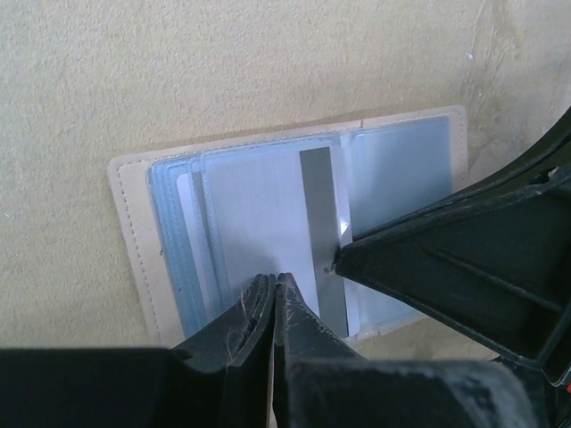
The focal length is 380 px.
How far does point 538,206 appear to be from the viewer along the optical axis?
0.127 meters

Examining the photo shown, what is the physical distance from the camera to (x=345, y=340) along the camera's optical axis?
187 millimetres

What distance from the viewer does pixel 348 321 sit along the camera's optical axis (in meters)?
0.185

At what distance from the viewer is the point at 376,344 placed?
0.640ft

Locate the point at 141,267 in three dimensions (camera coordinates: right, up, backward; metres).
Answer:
(-0.055, -0.021, -0.147)

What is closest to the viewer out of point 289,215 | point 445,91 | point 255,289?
point 255,289

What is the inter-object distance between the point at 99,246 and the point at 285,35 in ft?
0.355

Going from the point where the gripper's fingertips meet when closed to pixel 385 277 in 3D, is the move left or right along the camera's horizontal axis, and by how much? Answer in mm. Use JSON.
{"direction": "right", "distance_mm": 44}

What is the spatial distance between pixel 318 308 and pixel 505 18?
0.574 ft

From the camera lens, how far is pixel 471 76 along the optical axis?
19.1cm

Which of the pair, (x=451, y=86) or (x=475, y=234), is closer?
(x=475, y=234)

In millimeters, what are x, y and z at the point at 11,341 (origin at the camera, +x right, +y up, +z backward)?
(-96, -45, -135)

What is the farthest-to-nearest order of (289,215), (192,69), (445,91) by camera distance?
1. (445,91)
2. (289,215)
3. (192,69)

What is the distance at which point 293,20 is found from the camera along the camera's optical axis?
15.4 centimetres

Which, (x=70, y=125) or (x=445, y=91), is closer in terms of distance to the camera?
(x=70, y=125)

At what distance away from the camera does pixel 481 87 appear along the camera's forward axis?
0.194 m

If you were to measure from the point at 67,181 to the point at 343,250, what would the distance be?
0.349 feet

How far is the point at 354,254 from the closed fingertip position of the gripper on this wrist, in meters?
0.034

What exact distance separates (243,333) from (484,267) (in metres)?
0.098

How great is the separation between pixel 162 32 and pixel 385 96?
0.098 m

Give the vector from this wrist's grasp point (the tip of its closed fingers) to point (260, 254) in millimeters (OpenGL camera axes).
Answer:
(-7, 9, -14)

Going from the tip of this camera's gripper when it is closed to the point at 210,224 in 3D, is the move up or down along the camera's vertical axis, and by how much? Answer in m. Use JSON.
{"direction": "up", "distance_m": 0.022}

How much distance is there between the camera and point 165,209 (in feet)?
0.482

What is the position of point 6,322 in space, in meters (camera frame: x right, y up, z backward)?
(-0.097, -0.038, -0.134)

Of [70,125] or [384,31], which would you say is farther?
[384,31]

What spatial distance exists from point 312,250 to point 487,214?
0.235 ft

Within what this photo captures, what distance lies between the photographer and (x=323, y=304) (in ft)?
0.582
